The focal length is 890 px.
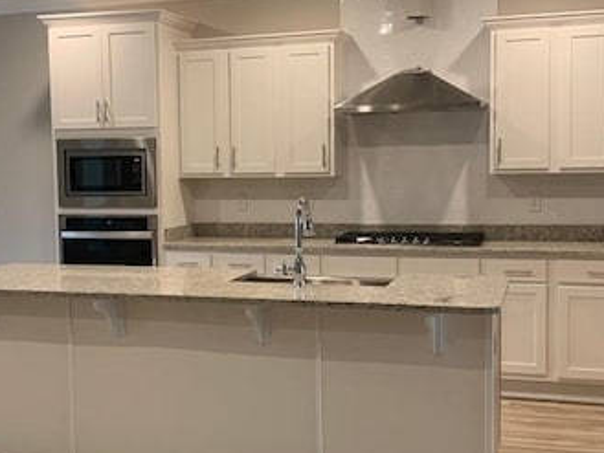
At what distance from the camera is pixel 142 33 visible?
19.3 ft

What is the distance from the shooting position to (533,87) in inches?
217

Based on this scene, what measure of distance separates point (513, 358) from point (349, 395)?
1.99 m

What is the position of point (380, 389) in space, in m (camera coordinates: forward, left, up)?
(3.66, -0.32, -0.67)

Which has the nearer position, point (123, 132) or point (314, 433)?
point (314, 433)

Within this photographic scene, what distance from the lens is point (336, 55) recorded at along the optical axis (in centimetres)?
587

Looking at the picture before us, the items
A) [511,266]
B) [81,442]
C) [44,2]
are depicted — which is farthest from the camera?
[44,2]

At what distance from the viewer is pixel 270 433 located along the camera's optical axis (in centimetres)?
381

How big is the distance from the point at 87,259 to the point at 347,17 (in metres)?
2.44

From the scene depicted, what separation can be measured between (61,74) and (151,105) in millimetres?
709

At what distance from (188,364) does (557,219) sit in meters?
2.99

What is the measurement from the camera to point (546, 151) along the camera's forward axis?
18.2 ft

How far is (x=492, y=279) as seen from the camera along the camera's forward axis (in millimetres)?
3968

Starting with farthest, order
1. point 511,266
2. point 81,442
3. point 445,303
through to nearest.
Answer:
point 511,266, point 81,442, point 445,303

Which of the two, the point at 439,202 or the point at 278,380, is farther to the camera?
the point at 439,202

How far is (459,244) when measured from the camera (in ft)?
18.3

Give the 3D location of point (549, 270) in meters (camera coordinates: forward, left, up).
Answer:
(5.25, -1.43, -0.26)

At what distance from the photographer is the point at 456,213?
6008mm

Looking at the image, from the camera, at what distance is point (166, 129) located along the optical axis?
600 centimetres

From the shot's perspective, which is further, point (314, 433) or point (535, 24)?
point (535, 24)

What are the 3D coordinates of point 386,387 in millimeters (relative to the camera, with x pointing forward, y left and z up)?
(3652, -343, -662)

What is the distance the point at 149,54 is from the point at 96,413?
2.73 meters

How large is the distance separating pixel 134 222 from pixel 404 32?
2.22 meters
